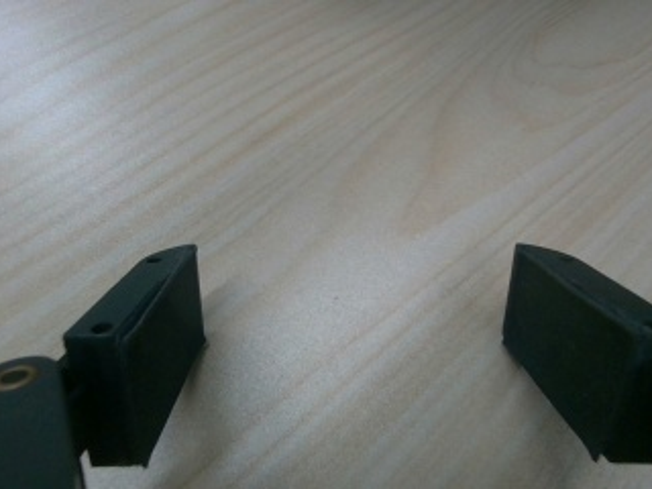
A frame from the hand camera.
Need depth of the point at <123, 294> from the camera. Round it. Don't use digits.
seven centimetres
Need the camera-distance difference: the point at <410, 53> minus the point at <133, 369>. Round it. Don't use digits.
nine centimetres
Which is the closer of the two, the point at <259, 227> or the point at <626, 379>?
the point at <626, 379>
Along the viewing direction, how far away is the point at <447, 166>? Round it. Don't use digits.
thirteen centimetres
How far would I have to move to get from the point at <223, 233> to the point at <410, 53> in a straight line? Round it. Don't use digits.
nine centimetres
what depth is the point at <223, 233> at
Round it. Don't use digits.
twelve centimetres
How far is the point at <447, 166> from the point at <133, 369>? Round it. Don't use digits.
ten centimetres
